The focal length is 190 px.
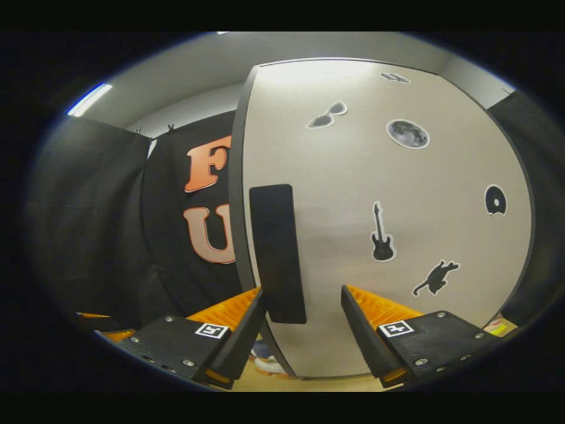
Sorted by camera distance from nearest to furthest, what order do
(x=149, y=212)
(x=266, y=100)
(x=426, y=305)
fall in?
(x=426, y=305), (x=266, y=100), (x=149, y=212)

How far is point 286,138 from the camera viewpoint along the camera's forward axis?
177 millimetres

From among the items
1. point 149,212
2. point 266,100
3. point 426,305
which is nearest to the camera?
point 426,305

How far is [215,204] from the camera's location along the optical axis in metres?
0.73

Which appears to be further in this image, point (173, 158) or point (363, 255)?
point (173, 158)

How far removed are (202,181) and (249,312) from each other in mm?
764

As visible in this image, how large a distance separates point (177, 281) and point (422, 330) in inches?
36.30

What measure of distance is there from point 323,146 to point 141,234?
0.91 meters

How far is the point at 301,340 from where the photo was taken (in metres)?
0.16

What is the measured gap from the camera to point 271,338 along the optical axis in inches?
6.41

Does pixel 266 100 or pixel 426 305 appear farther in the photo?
pixel 266 100

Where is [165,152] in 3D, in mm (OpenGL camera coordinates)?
(-602, 341, -771)

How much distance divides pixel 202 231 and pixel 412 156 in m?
0.77

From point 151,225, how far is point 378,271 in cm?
91.0

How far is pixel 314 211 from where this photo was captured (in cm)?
16.4

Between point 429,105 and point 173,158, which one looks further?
point 173,158

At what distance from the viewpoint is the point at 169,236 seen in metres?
0.74

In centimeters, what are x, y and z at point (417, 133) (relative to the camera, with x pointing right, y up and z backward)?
(14.1, 9.8, -14.6)

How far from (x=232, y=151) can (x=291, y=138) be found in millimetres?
65

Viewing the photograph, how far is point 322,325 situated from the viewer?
153 mm

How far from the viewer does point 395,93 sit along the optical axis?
0.512 ft

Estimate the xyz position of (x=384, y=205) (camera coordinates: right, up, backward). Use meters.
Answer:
(0.090, 0.007, -0.150)

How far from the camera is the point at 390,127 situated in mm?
154
